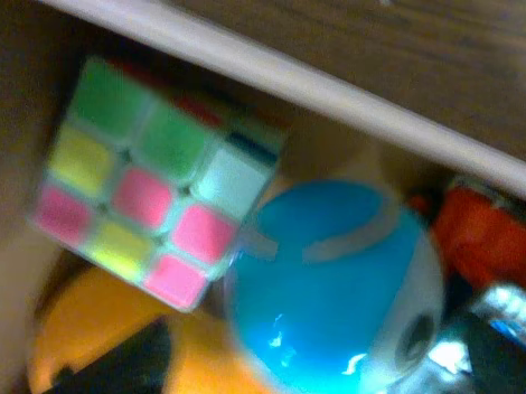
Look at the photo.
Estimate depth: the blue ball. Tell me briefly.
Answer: The depth is 8.8 cm.
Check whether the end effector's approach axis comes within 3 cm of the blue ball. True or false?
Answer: True.
